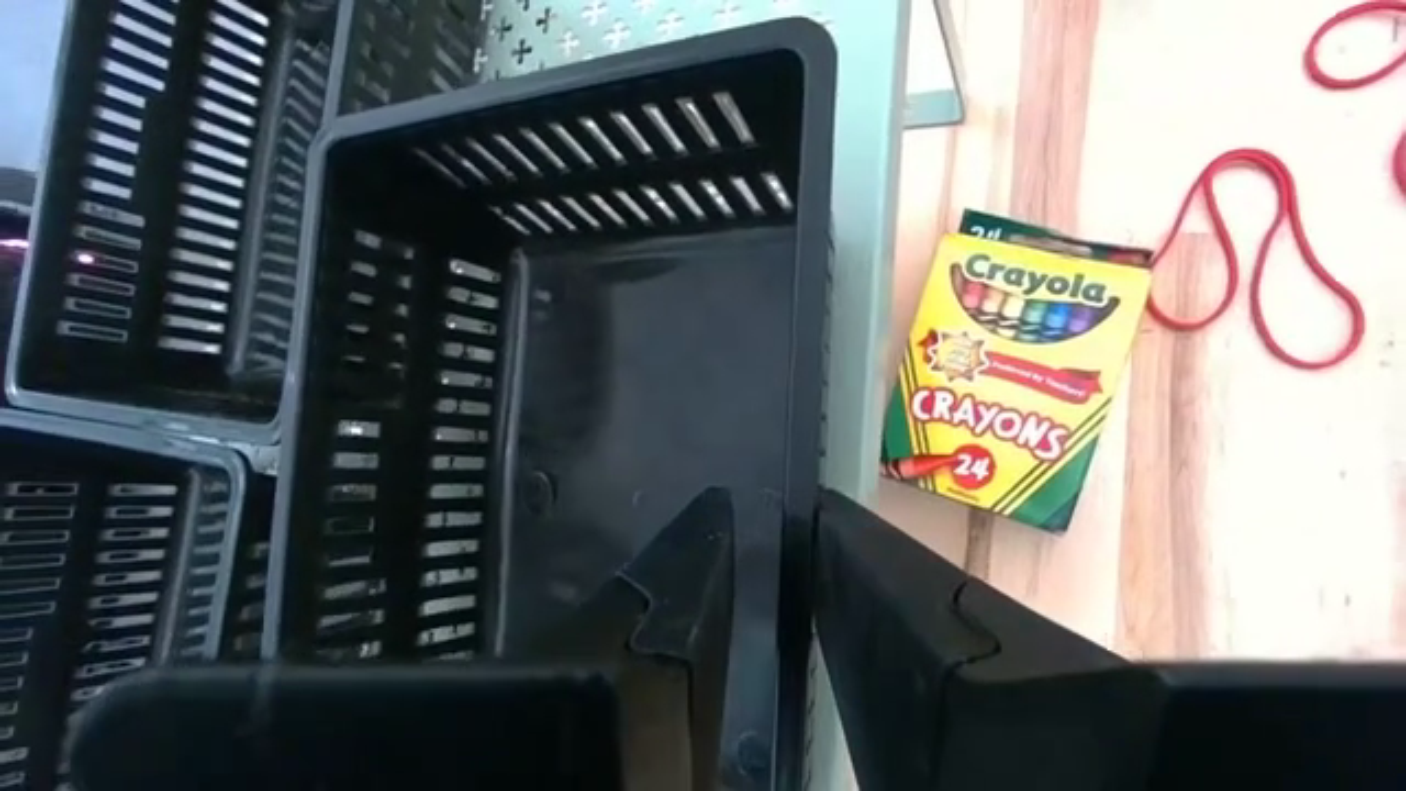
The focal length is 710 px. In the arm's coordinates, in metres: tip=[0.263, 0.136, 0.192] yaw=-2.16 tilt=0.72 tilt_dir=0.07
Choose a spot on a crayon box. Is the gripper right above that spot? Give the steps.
Crayon box: pixel (1018, 365)
Where the gripper would land: (973, 536)
Error right in the image ≈ 0.024 m
Error up in the image ≈ 0.061 m
Image right, in the arm's axes = (cos(yaw), sin(yaw)) = (cos(-2.16), sin(-2.16)) = (-0.556, -0.831)
Image up, in the arm's axes = (-sin(yaw), cos(yaw)) = (0.831, -0.556)
Move = error right × image right + error up × image up = 0.024 × (-0.556, -0.831) + 0.061 × (0.831, -0.556) = (0.037, -0.054) m
Target = tip + move = (0.263, 0.136) + (0.037, -0.054) = (0.300, 0.082) m
Distance to move = √(0.037² + (-0.054)²) = 0.065 m
Lined up (within 0.02 m)? 0.065 ≥ 0.02, so no
